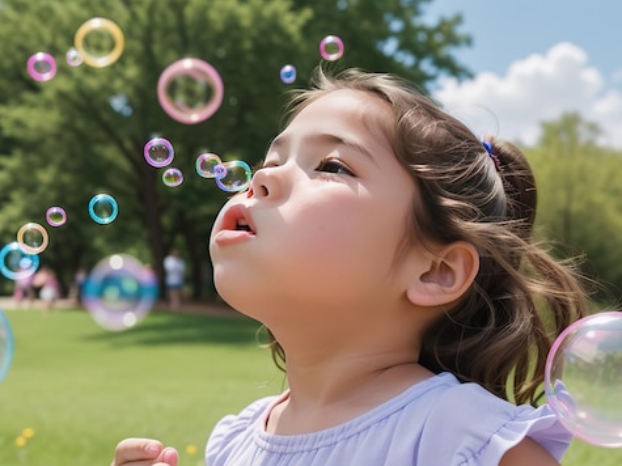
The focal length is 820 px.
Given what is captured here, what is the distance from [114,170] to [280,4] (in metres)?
9.78

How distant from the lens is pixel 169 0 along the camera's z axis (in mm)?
22400

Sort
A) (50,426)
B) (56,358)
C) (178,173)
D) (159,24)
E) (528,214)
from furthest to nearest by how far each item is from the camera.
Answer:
(159,24) → (56,358) → (50,426) → (178,173) → (528,214)

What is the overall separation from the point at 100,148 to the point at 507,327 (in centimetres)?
2683

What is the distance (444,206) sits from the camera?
1.95m

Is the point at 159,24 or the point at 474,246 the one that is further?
the point at 159,24

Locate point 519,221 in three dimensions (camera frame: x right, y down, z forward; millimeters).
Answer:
(541, -29, 2147)

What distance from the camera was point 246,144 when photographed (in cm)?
2336

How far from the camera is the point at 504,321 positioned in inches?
82.5

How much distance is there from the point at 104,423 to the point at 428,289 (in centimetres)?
553

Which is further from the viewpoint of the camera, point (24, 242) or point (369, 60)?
point (369, 60)

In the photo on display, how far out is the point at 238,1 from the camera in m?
24.0

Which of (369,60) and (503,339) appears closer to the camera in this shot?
(503,339)

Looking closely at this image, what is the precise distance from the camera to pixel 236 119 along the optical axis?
23.1m

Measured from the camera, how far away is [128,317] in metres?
10.0

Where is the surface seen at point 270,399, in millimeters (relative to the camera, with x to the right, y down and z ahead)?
(-118, 484, 2373)

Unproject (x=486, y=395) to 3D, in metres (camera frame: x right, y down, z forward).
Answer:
(0.37, 0.34, 1.74)

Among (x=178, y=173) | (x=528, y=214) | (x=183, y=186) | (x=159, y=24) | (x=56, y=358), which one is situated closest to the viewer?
(x=528, y=214)

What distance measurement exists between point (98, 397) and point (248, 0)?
16487mm

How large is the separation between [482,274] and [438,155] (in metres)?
0.32

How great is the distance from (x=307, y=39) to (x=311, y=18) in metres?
2.46

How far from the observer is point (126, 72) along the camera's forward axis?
2268 centimetres

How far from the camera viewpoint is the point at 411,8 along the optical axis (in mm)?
27668
